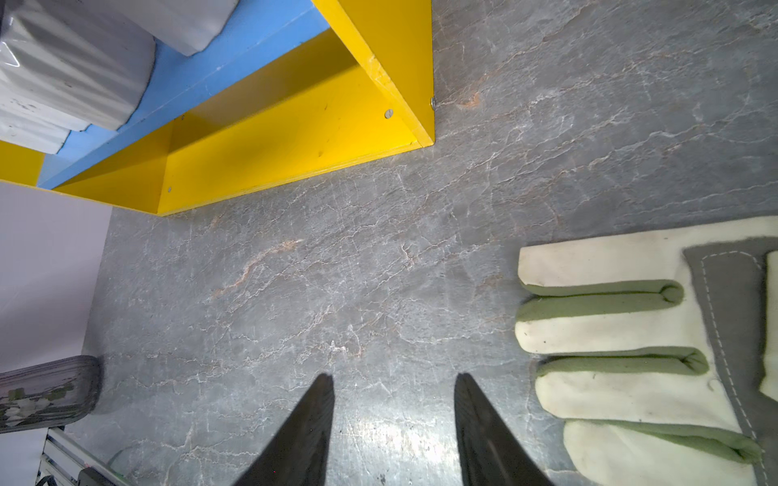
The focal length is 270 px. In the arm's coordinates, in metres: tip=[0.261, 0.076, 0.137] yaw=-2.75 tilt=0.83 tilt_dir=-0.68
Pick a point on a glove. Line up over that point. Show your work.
Glove: at (631, 336)
Where the gripper would land: (471, 347)
Gap right in the picture ≈ 0.094 m
Gap up in the picture ≈ 0.012 m
Picture right, in the arm's axes = (cos(yaw), sin(yaw)) = (cos(-2.75), sin(-2.75)) = (-0.924, -0.382)
Picture up, in the arm's axes = (-sin(yaw), cos(yaw)) = (0.382, -0.924)
Move = gap right × picture right + gap up × picture up = 0.094 × (-0.924, -0.382) + 0.012 × (0.382, -0.924) = (-0.082, -0.047) m
Goal = tip + move = (0.261, 0.076) + (-0.082, -0.047) = (0.179, 0.029) m
Distance to move = √((-0.082)² + (-0.047)²) = 0.095 m
Lined up already (within 0.02 m)? 0.095 ≥ 0.02, so no
